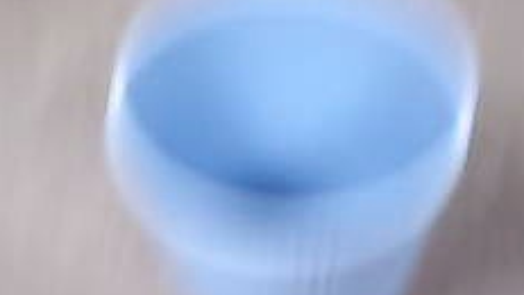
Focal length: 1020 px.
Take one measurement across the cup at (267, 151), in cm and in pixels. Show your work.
True size ≈ 7.5 cm
Edges: (115, 79), (428, 227)
Apparent size = √((428 - 115)² + (227 - 79)²) = 346 px
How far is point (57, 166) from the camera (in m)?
0.361
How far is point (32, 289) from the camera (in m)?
0.335
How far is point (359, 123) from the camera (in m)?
0.272
